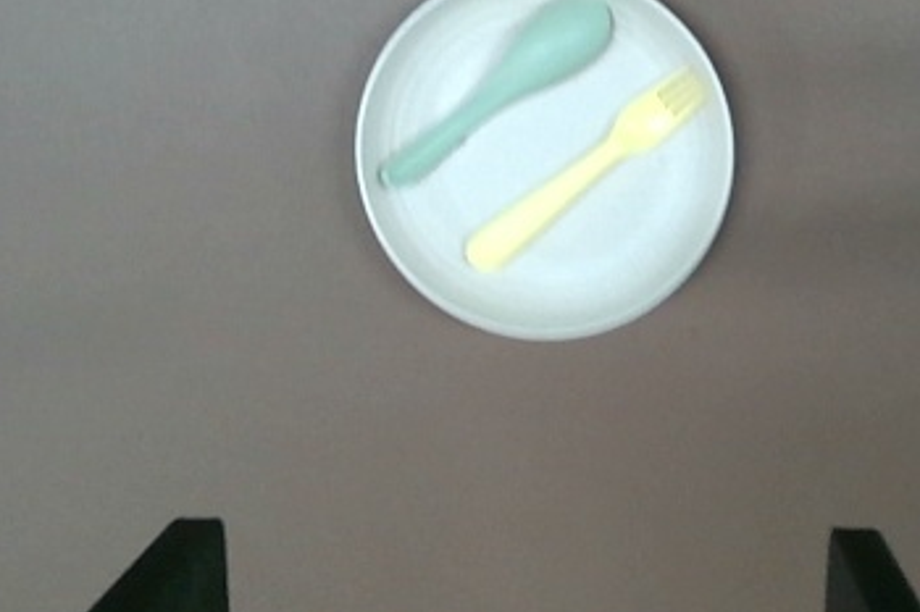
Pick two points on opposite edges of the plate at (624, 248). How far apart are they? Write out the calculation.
Real size ≈ 20.0 cm
Opposite edges: (356, 149), (732, 149)
Size in the image = 732 - 356 = 376 px
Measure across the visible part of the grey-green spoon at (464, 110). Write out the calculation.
Real size ≈ 15.1 cm
Opposite edges: (379, 174), (607, 4)
Size in the image = sqrt((607 - 379)^2 + (174 - 4)^2) = 284 px
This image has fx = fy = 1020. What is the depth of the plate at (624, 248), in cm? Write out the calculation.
Distance from the camera = focal length * real size / size in the image = 1020 * 20.0 / 376 = 54.3 cm
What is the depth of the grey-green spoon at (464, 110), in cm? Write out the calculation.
Distance from the camera = focal length * real size / size in the image = 1020 * 15.1 / 284 = 54.2 cm
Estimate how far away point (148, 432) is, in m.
0.59
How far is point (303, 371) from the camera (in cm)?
58.0
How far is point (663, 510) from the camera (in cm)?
59.5
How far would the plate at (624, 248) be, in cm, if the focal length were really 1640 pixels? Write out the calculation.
Distance from the camera = focal length * real size / size in the image = 1640 * 20.0 / 376 = 87.2 cm
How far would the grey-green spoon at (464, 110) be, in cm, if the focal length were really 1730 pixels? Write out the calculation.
Distance from the camera = focal length * real size / size in the image = 1730 * 15.1 / 284 = 92.0 cm
